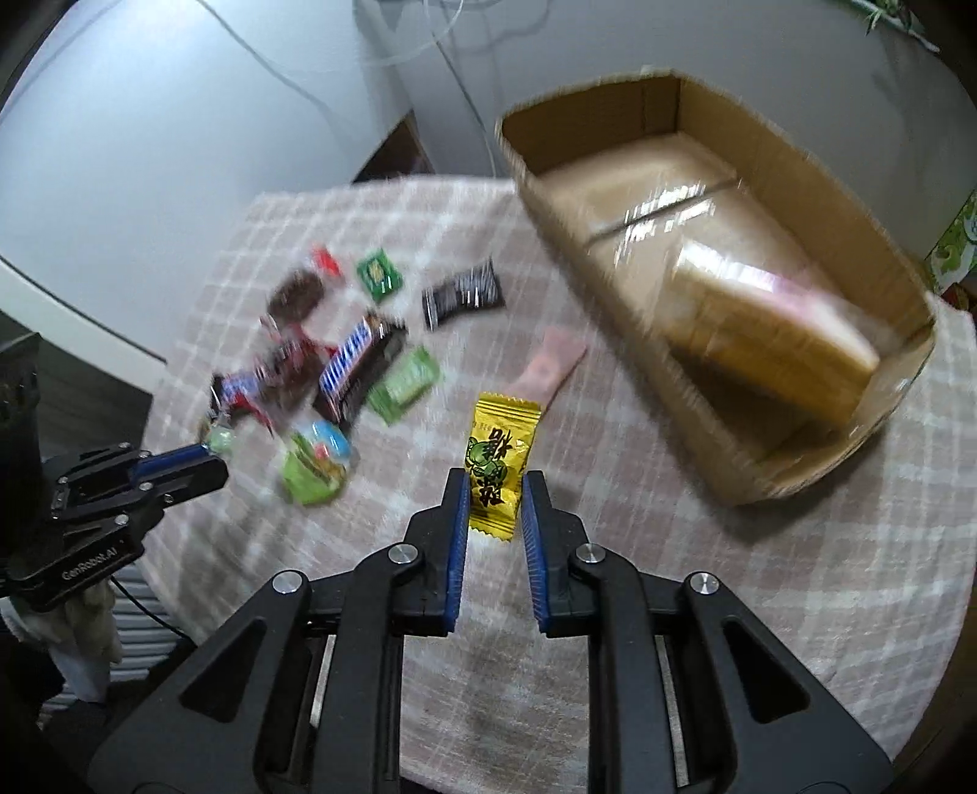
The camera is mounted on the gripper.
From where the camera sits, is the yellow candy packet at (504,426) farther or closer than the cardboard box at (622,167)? Closer
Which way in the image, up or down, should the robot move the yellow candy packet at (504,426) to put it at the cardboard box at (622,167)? Up
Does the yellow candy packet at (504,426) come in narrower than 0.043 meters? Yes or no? Yes
